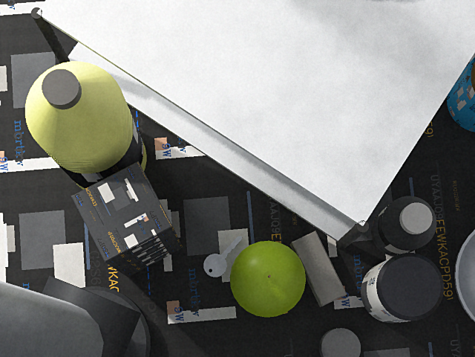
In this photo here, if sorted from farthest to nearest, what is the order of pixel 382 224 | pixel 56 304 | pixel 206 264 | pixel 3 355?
1. pixel 206 264
2. pixel 382 224
3. pixel 56 304
4. pixel 3 355

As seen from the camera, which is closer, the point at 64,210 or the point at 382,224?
the point at 382,224

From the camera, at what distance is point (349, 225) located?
107.4cm

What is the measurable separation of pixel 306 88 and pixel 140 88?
24.1 cm

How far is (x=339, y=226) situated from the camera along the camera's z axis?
1.07 m

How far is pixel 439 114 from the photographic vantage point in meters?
1.10

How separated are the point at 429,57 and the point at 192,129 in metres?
0.29

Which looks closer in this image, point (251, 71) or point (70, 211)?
point (251, 71)

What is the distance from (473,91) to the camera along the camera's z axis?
1.01 m

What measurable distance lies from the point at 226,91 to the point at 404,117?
0.17 m

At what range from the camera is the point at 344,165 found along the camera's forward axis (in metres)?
0.92

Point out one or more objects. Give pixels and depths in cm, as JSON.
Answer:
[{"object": "can", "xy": [402, 288], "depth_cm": 95.1}, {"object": "bottle", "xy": [404, 226], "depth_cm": 96.2}]

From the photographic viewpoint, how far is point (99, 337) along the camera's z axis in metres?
0.86

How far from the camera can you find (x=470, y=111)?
103.9 centimetres

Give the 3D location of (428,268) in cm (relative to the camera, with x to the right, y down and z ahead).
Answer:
(18.6, 8.8, 95.4)

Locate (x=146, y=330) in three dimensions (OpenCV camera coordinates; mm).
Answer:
(-95, 159, 1030)

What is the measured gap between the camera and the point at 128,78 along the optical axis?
1.10 m

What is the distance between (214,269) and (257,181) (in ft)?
0.35
